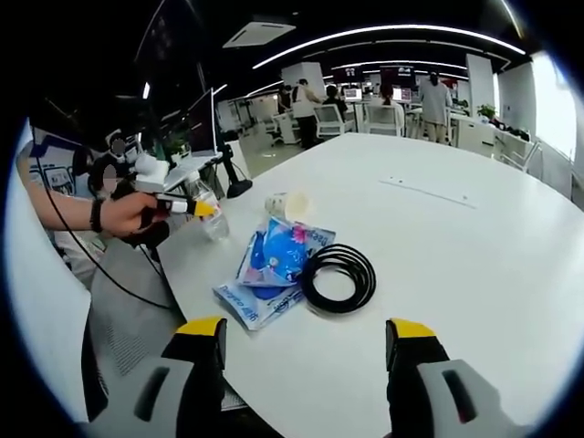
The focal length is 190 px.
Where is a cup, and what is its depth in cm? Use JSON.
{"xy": [288, 205], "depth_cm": 40.1}
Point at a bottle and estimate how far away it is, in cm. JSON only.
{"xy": [215, 225], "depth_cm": 40.3}
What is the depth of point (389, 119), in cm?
207.2
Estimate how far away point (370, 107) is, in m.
2.124
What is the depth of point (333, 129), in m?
2.685
